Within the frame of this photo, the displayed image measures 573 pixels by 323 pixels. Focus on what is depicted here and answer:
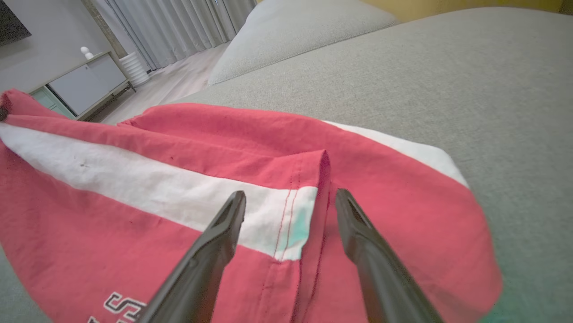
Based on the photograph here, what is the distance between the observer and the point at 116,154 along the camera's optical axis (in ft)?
0.57

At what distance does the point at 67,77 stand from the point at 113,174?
2715 millimetres

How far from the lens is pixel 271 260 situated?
11.9 cm

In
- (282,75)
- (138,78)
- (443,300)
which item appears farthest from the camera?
(138,78)

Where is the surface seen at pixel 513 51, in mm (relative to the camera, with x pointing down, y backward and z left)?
(-124, -201, -221)

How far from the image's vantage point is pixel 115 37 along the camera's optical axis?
269.7 cm

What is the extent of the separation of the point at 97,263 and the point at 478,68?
343 millimetres

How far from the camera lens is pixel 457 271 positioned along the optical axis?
0.10m

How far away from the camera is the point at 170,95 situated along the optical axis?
2.04 meters

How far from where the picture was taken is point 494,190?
0.12 m

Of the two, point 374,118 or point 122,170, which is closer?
point 122,170

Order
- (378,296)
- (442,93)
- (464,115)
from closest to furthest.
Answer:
(378,296) → (464,115) → (442,93)

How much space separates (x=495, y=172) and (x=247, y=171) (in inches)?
6.12

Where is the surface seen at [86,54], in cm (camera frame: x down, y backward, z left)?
(-141.7, -238.3, 226.5)

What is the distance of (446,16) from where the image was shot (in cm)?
33.6

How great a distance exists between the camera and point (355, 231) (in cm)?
8.3

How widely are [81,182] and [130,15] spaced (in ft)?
14.12

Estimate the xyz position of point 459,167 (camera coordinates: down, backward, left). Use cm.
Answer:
(-0.7, -13.6, -10.9)

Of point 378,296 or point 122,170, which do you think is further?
point 122,170

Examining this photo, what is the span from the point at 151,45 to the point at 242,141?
428.8cm

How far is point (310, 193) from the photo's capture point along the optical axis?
13.0 centimetres

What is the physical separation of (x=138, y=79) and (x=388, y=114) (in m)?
3.65

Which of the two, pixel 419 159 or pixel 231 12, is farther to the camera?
pixel 231 12
